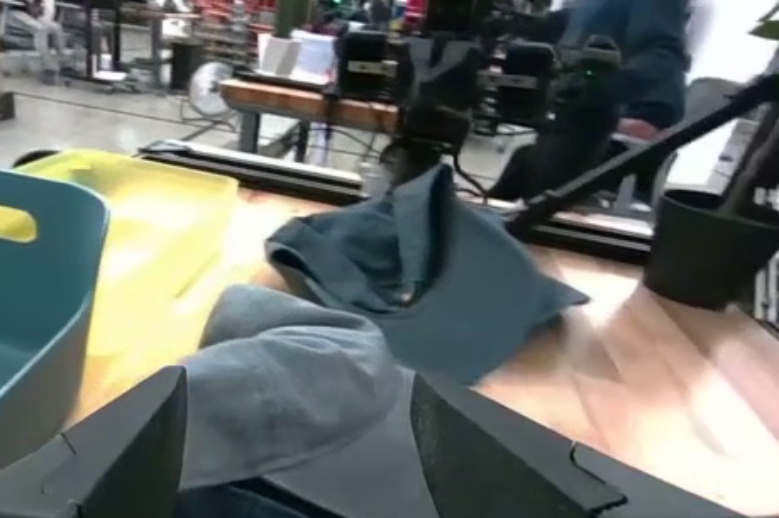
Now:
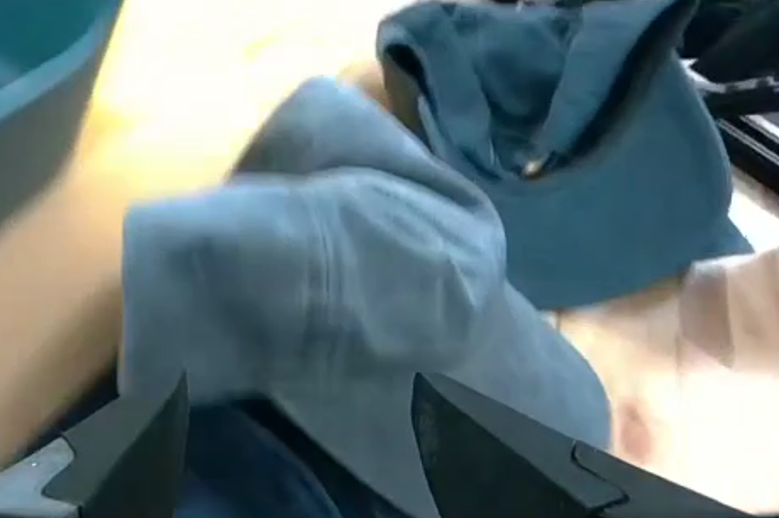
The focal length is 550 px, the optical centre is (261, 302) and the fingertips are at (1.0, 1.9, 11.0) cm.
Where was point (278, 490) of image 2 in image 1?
out of view
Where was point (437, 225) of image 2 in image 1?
[331, 338]
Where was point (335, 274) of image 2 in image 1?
[272, 379]
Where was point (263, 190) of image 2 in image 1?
[213, 347]
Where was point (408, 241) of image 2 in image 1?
[313, 349]
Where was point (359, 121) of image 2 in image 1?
[266, 300]
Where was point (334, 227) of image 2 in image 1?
[262, 354]
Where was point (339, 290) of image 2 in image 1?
[278, 388]
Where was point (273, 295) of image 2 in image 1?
[237, 402]
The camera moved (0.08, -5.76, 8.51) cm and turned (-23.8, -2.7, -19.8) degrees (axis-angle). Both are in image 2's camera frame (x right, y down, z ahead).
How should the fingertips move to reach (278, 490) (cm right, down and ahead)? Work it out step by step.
In image 1: out of view, so can't triangulate
Depth by eye: about 17.1 cm
Right of the camera = (x - centre x) * depth / focal length = (278 - 261) * 17.1 / 550 = 0.5 cm
Down from the camera = (y - centre y) * depth / focal length = (490 - 302) * 17.1 / 550 = 5.8 cm
From the fingertips = (right, down, depth) - fingertips = (0.5, 5.8, 17.1) - (1.0, 1.9, 11.0) = (-0.5, 3.9, 6.1) cm
Between the fingers? no
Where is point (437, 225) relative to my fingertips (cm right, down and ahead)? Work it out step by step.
In image 1: (331, 338)
Lens distortion: small
Without the rotation = (331, 338) rotated by (23.8, 2.7, 19.8) degrees = (385, 134)
Parallax in y = 134 - 225 = -91 px
Pixels from centre = 134 - 302 = -168 px
Depth = (focal length * move down - pixels from centre * move ahead) / parallax = (550 * (-5.76) - (-168) * 8.51) / (-91) = (-3168 - (-1429.68)) / (-91) = -1738.32 / (-91) = 19.1 cm
Right of the camera = (x - centre x) * depth / focal length = (437 - 261) * 19.1 / 550 = 6.1 cm
Down from the camera = (y - centre y) * depth / focal length = (225 - 302) * 19.1 / 550 = -2.7 cm
From the fingertips = (right, down, depth) - fingertips = (6.1, -2.7, 19.1) - (1.0, 1.9, 11.0) = (5.1, -4.6, 8.1) cm
Between the fingers? no
